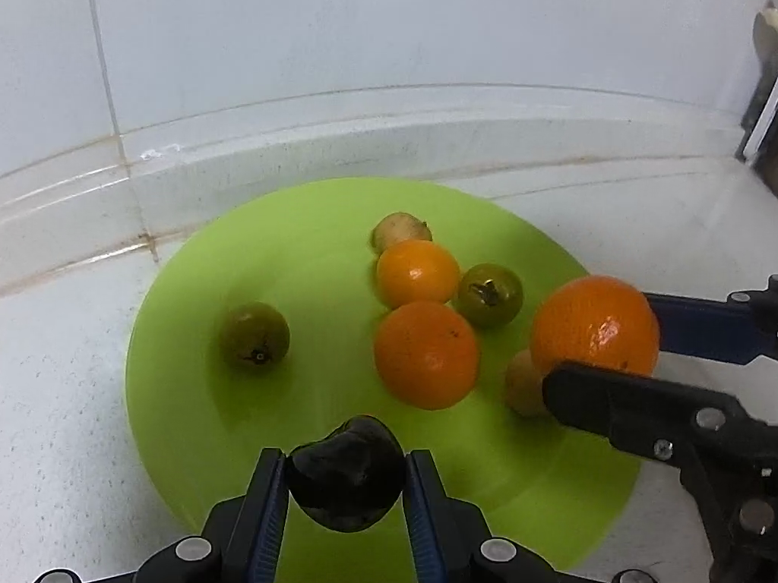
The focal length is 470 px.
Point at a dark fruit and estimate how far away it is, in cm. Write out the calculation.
Position in the image: (255, 334)
Opposite edges: (219, 336), (289, 336)
Size in the image = 289 - 219 = 70 px
Physical size: about 2.7 cm
Depth = focal length * physical size / size in the image = 470 * 2.7 / 70 = 18.1 cm
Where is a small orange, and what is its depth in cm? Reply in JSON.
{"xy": [597, 320], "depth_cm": 11.6}
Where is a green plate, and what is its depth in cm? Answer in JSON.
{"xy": [550, 488], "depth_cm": 15.7}
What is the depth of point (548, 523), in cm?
14.6
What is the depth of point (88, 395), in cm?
18.3
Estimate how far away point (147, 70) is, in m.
0.18
